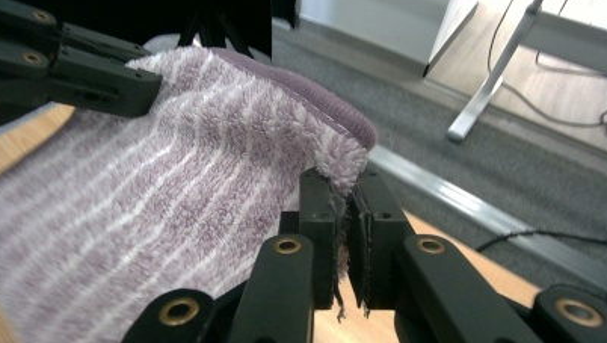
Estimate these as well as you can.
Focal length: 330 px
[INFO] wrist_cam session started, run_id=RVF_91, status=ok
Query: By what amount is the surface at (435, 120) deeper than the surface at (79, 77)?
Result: 1.29 m
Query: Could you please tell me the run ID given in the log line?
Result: The run ID is RVF_91.
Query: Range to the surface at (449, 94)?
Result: 1.51 m
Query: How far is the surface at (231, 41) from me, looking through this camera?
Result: 1.39 m
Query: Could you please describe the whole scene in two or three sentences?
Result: Black gripper jaws in the foreground are at the edge of a soft, striped purple-and-white cloth that is spread over a light wood-coloured surface. Another black mechanical part reaches in from the upper left, over the cloth. Beyond the surface there is a grey floor with some dark cables and a pale metal leg.
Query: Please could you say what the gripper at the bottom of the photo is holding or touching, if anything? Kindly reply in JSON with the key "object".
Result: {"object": "striped purple and white cloth"}
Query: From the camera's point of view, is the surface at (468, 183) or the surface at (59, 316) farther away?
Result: The surface at (468, 183)
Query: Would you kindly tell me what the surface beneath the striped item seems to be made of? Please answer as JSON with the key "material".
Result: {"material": "wood or wood-effect laminate"}
